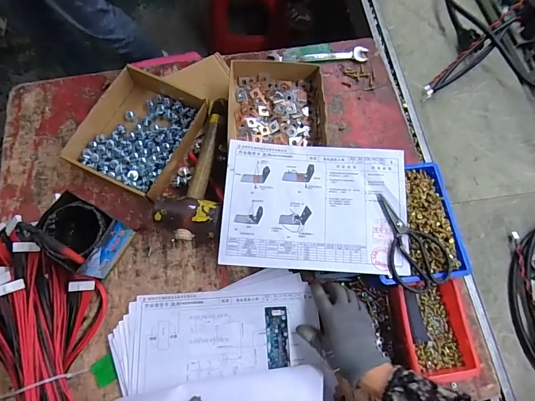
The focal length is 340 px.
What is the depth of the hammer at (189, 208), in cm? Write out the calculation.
Edge pixels: (218, 100), (203, 237)
Actual span across the view ≈ 25.2 cm
Span in pixels = sqrt((218 - 203)^2 + (237 - 100)^2) = 138 px
Distance from the camera = focal length * actual span / span in pixels = 340 * 25.2 / 138 = 62.1 cm
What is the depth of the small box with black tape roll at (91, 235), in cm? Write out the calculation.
Edge pixels: (43, 214), (117, 262)
Actual span across the view ≈ 14.1 cm
Span in pixels = sqrt((117 - 43)^2 + (262 - 214)^2) = 88 px
Distance from the camera = focal length * actual span / span in pixels = 340 * 14.1 / 88 = 54.5 cm
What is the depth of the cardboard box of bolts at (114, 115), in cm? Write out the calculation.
Edge pixels: (164, 80), (108, 182)
Actual span across the view ≈ 21.9 cm
Span in pixels = sqrt((164 - 108)^2 + (182 - 80)^2) = 116 px
Distance from the camera = focal length * actual span / span in pixels = 340 * 21.9 / 116 = 64.2 cm
